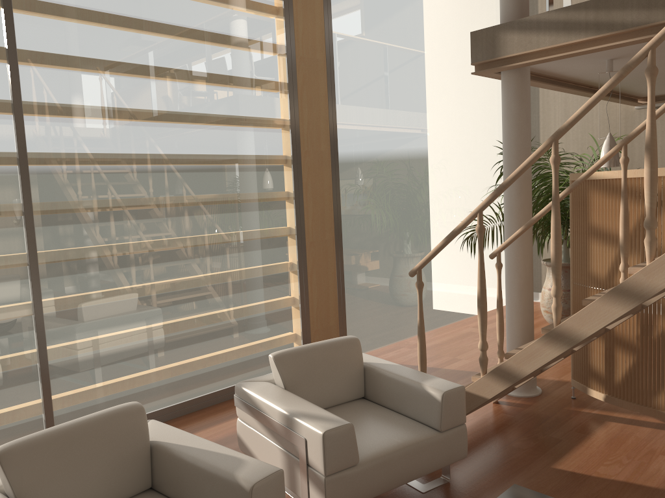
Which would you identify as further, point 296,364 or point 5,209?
point 5,209

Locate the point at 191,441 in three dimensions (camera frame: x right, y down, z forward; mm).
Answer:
(-593, 811, 2417)

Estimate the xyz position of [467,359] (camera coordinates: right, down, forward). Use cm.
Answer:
(124, 102, 529)

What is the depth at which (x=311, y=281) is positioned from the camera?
5122mm

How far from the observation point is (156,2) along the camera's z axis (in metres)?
4.00

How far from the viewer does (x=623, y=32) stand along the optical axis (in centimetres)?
348

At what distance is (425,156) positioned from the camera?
6.25 meters

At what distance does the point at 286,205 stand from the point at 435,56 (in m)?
2.71

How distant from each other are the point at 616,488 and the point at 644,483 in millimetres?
169

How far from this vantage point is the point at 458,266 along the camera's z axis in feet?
22.3

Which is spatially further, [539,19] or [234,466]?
[539,19]

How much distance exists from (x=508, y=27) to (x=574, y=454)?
9.19 feet

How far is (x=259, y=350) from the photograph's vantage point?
15.6ft

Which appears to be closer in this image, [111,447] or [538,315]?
[111,447]

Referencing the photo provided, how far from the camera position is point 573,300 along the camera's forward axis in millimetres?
4129

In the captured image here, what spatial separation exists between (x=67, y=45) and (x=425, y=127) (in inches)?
147

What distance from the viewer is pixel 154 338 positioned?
4087mm

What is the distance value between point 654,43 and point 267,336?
11.3ft

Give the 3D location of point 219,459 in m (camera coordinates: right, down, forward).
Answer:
(-0.44, 0.82, 2.24)

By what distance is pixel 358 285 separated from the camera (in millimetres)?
5581

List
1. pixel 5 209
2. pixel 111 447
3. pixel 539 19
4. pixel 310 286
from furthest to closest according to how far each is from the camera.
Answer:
pixel 310 286 → pixel 539 19 → pixel 5 209 → pixel 111 447

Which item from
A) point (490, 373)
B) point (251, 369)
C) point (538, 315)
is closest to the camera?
point (490, 373)

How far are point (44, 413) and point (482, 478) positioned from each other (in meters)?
2.66
